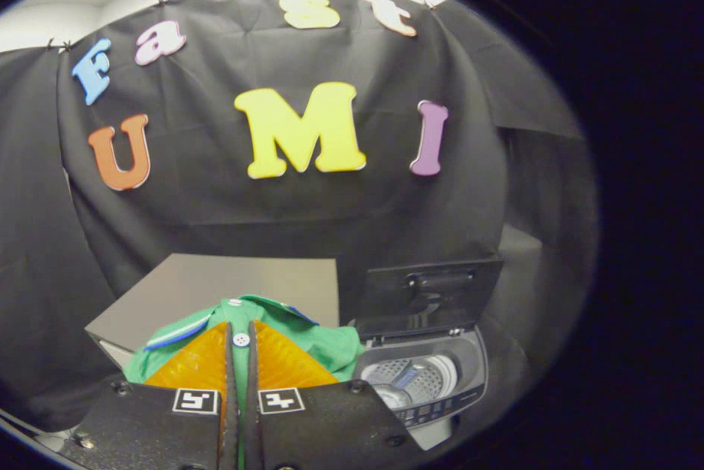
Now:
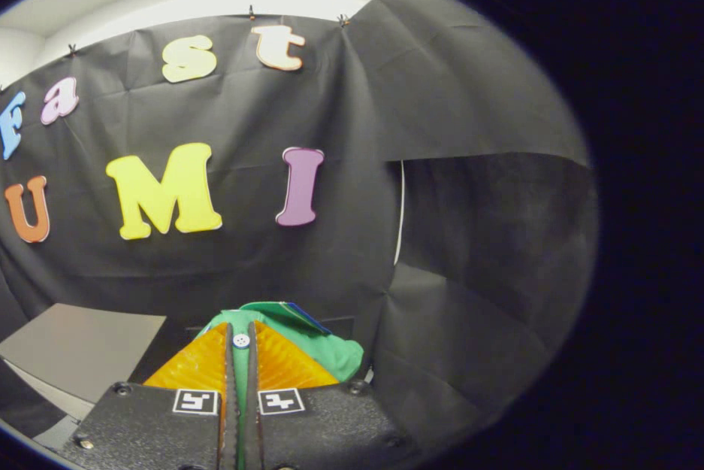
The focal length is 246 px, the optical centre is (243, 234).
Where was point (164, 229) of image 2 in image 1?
[302, 167]
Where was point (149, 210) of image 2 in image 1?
[287, 145]
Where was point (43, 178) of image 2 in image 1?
[145, 117]
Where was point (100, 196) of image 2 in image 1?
[223, 131]
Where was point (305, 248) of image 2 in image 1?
[428, 201]
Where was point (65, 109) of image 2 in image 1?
[169, 48]
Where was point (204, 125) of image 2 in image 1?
[342, 68]
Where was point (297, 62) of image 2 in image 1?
[412, 31]
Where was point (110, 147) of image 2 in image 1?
[235, 80]
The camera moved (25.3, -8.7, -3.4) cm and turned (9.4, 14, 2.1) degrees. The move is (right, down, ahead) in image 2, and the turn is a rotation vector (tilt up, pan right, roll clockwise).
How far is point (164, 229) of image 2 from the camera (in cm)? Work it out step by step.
Match in image 1: (302, 167)
Lens distortion: too large to triangulate
Estimated depth ≈ 79.0 cm
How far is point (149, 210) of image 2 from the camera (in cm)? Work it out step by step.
Match in image 1: (287, 145)
Lens distortion: too large to triangulate
Estimated depth ≈ 76.3 cm
